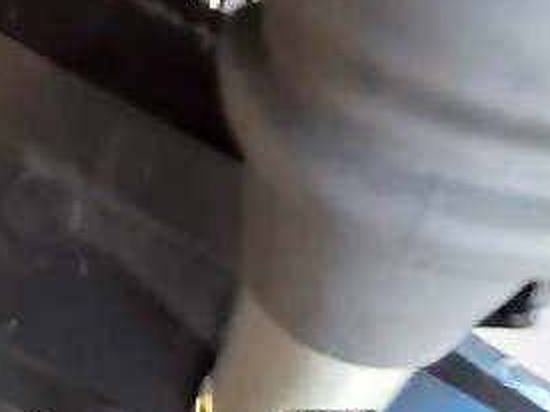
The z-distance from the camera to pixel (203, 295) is 4 in.
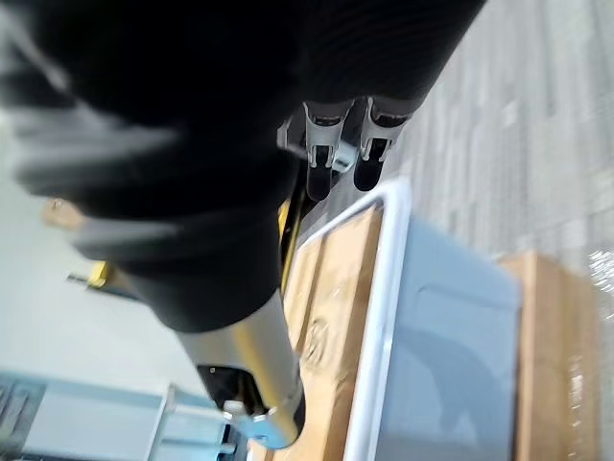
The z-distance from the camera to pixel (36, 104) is 2 in.
